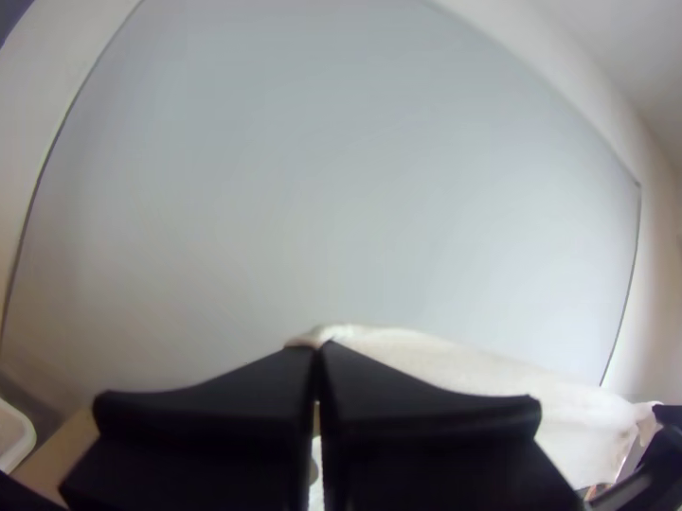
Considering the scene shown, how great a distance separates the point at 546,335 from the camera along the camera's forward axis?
0.776 metres

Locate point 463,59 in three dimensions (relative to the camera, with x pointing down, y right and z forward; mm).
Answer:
(-528, 341, 724)

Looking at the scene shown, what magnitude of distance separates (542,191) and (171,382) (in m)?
1.018

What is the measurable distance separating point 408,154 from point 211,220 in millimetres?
431

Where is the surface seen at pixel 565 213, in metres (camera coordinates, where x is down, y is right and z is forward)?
(-0.125, 0.658, 0.789)

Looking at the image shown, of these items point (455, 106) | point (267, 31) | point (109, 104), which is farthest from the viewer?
point (455, 106)

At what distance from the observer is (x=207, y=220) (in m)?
0.585

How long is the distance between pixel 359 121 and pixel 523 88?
558 mm

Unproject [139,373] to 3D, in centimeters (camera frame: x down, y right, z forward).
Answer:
(24.5, -41.2, 55.1)

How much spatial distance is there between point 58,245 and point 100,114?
0.309 meters

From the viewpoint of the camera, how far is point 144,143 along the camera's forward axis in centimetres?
55.4

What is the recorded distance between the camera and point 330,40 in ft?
2.124

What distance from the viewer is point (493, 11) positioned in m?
0.757

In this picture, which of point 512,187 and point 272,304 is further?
point 512,187

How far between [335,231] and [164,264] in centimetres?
34.4

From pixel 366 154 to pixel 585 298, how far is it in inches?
32.20

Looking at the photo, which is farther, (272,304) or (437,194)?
(437,194)

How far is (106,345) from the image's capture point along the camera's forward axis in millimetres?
535

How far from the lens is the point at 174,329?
1.871 ft

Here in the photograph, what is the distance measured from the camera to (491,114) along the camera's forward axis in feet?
2.409

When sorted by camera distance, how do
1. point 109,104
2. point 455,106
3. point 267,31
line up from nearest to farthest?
point 109,104 → point 267,31 → point 455,106

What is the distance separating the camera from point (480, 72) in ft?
2.408

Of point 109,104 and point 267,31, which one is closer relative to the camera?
point 109,104
